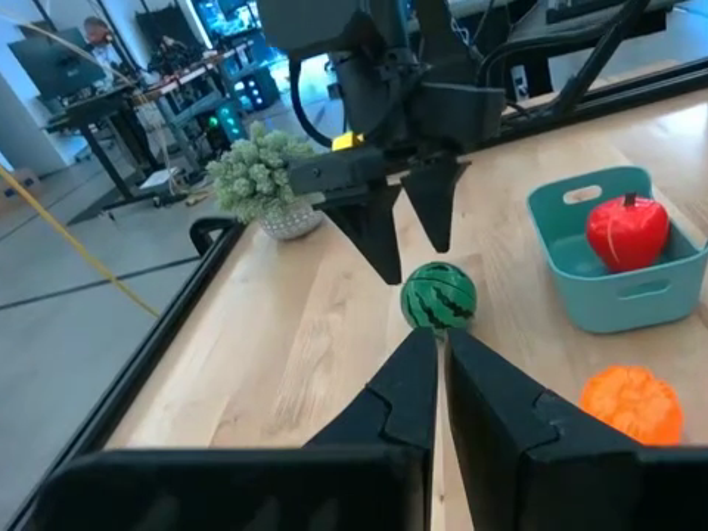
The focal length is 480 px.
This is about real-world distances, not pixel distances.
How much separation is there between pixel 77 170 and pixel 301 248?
251.45 inches

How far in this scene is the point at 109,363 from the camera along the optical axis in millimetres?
2422

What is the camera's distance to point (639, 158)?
0.52 metres

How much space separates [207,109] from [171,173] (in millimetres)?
912

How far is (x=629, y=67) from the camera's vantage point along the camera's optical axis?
774 millimetres

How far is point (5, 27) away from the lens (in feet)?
16.29

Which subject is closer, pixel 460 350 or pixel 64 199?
pixel 460 350

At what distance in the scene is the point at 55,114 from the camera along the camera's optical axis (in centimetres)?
431.1

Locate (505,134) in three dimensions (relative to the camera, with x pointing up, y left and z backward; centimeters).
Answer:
(19.4, -22.5, -69.1)

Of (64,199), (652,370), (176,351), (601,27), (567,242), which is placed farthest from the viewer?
(64,199)

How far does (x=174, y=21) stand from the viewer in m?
4.73

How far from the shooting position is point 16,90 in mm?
5270

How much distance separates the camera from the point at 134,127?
14.674 feet

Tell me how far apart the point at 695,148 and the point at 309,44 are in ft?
1.53

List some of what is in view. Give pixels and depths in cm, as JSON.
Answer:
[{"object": "watermelon", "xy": [438, 295], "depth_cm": 35.4}]

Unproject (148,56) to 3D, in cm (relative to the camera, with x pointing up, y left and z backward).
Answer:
(193.6, 189.4, -461.3)

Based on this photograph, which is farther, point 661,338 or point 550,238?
point 550,238

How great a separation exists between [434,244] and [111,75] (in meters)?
4.47
